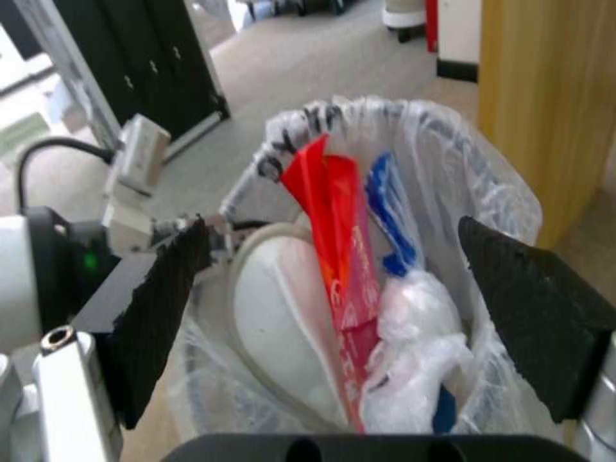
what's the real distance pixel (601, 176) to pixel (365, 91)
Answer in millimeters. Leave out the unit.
779
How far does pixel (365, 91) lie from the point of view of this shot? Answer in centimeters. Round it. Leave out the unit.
119
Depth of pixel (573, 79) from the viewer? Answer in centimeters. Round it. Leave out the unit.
38
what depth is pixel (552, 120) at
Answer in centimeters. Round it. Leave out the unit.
38
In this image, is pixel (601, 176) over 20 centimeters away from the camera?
Yes.
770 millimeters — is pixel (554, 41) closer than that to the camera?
Yes.
